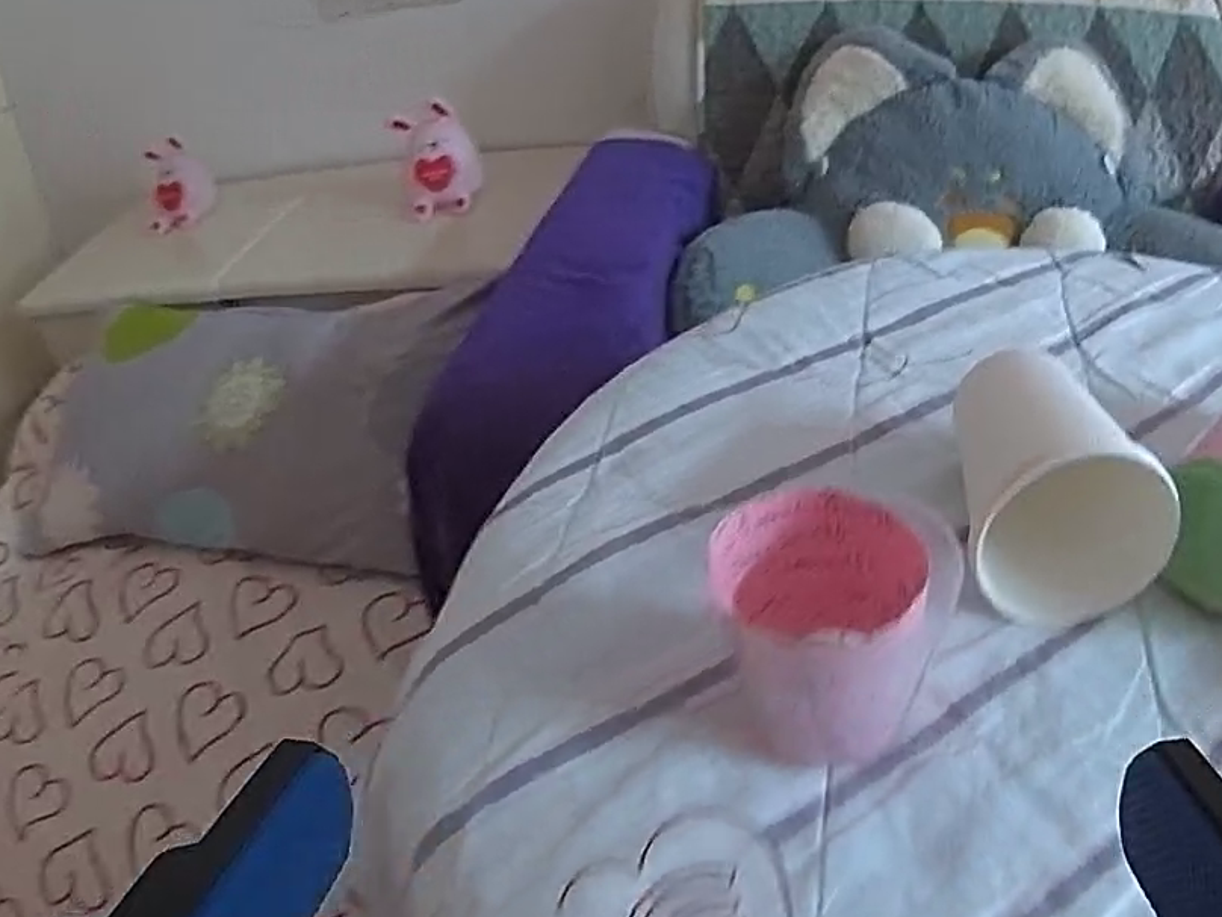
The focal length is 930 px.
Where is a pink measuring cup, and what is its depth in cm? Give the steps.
Pixel: (829, 586)
Opposite edges: (835, 489), (835, 761)
Size in the image = 761 - 489 = 272 px
Actual size ≈ 8.2 cm
Distance = focal length × actual size / size in the image = 930 × 8.2 / 272 = 28.0 cm
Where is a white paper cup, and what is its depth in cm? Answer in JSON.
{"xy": [1073, 518], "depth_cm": 30.1}
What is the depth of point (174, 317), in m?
1.08
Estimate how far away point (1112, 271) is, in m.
0.50
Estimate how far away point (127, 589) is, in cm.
94.4
